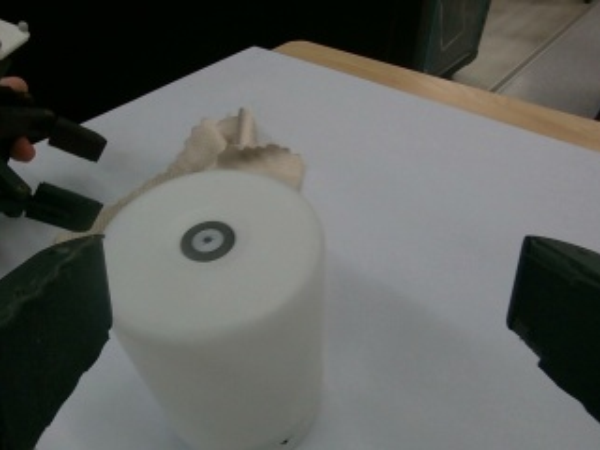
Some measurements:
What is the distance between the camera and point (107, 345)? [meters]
Roughly 0.247 m.
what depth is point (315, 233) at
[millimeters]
About 151 mm from the camera.
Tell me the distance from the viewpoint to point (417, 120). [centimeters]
About 42.5 cm from the camera.
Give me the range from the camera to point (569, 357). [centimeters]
That's 7.6 cm.
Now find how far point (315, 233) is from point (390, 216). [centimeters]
approx 18.4 cm
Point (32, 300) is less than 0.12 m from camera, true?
yes
